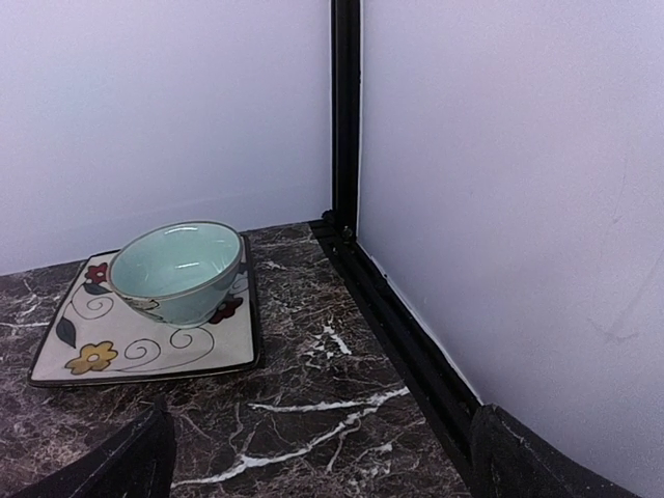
Project the fingertip-to-flowered square saucer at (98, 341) vector onto the approach axis: how long is it? Use a full sentence. The remaining forward travel before the fingers are even with the flowered square saucer is 0.146 m.
Checking alignment with the flowered square saucer: does the arm go left or right? Use a full sentence. To grasp the flowered square saucer, the jaws have to slide left.
